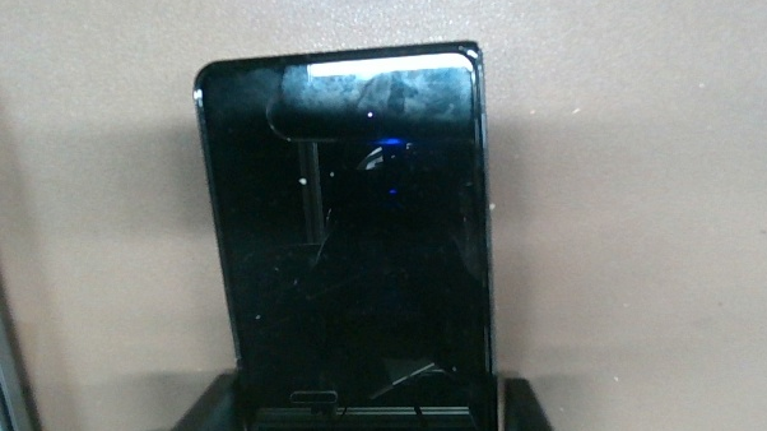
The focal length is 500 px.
**Is the fingertip distance to the phone near x=347, y=160 shorter than 21 cm? Write 1 for yes and 0 for no.**
1

